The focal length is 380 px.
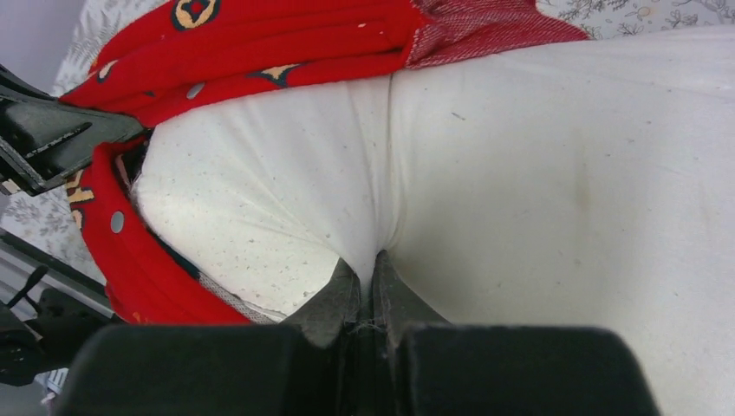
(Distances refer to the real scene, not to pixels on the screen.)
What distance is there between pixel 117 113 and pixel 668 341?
0.389 metres

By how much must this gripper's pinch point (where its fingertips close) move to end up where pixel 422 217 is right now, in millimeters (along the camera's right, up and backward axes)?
(29, 16, -55)

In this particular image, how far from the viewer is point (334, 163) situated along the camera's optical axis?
7.40 inches

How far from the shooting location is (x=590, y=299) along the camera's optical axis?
0.196 meters

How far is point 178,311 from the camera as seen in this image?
7.89 inches

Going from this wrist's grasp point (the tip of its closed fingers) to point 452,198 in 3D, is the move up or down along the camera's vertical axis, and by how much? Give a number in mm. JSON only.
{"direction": "up", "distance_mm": 26}

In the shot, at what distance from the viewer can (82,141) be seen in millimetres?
284

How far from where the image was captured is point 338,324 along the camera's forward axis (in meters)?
0.077

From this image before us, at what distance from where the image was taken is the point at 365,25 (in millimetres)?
223

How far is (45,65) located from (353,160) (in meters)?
0.691

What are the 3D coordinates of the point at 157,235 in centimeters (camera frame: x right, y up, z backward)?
(-12.6, -1.3, -21.9)

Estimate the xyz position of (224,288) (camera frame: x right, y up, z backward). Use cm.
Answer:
(-7.7, -4.0, -19.6)

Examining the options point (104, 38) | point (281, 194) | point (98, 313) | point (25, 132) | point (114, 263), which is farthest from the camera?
point (104, 38)

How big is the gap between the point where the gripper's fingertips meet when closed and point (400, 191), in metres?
0.065

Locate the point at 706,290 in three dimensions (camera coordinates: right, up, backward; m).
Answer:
(0.174, -0.041, -0.192)

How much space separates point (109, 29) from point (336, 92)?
557 millimetres

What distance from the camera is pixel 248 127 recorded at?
0.664ft

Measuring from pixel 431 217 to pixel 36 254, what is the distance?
2.034 feet

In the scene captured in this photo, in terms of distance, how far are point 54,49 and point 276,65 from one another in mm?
624

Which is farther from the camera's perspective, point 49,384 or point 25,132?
point 49,384

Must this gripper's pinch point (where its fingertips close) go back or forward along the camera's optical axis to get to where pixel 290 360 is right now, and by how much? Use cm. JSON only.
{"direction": "back", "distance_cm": 11.7}

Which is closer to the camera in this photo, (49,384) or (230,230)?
(230,230)

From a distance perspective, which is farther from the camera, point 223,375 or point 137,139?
point 137,139

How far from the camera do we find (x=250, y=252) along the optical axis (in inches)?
7.36

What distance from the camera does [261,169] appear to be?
0.191m

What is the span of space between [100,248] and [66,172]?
85mm

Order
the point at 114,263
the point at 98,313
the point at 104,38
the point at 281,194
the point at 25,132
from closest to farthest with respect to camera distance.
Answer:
the point at 281,194, the point at 114,263, the point at 25,132, the point at 98,313, the point at 104,38
